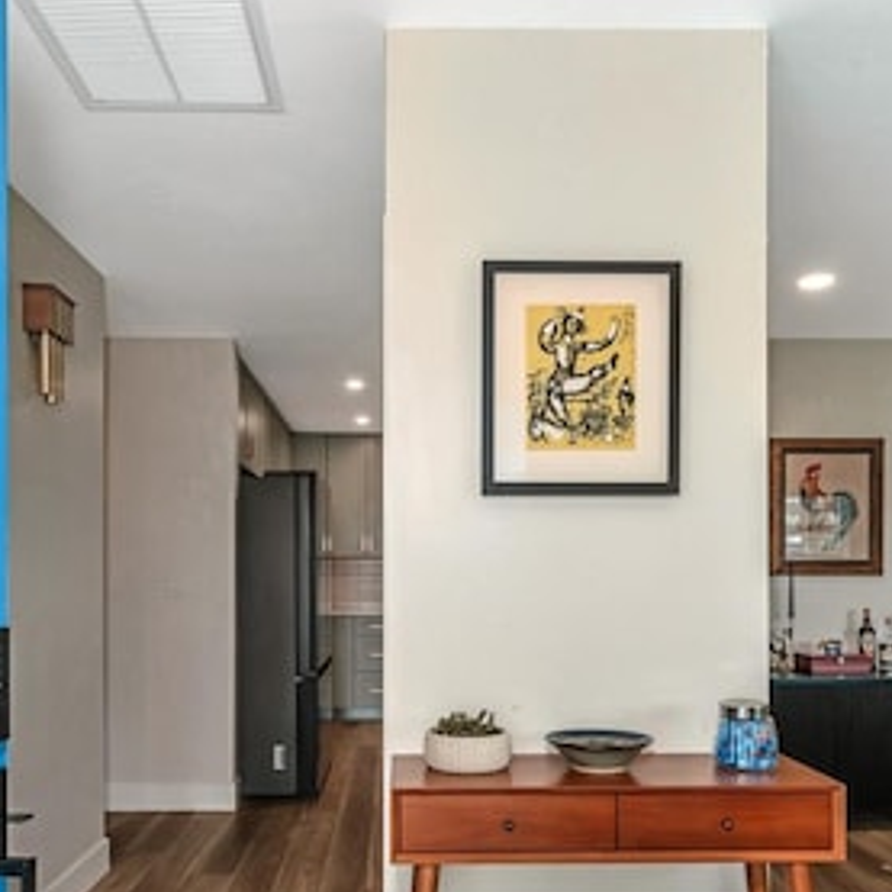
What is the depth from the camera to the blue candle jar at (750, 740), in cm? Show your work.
Edge pixels: (746, 699), (746, 774)
Actual size across the view ≈ 15.5 cm
Apparent size = 774 - 699 = 75 px
Focal length ≈ 1040 px
Distance from the camera = focal length · actual size / apparent size = 1040 · 15.5 / 75 = 214.9 cm
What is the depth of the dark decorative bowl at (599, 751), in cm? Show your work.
Edge pixels: (546, 741), (652, 741)
Actual size across the view ≈ 21.6 cm
Apparent size = 652 - 546 = 106 px
Distance from the camera = focal length · actual size / apparent size = 1040 · 21.6 / 106 = 211.9 cm
